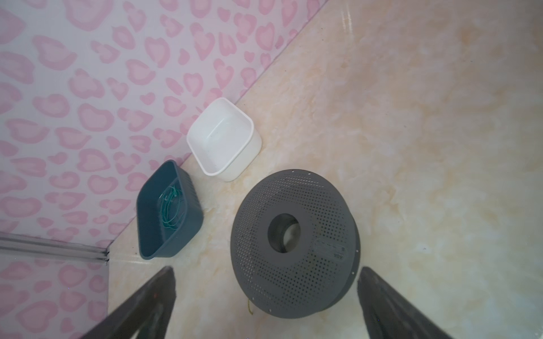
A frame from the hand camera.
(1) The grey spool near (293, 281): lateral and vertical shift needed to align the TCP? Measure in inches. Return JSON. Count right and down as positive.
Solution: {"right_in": 1.6, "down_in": 5.9}
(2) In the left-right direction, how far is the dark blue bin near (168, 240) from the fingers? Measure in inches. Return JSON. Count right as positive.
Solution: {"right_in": -8.1}
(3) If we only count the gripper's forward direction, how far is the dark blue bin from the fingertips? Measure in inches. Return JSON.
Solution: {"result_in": 9.7}
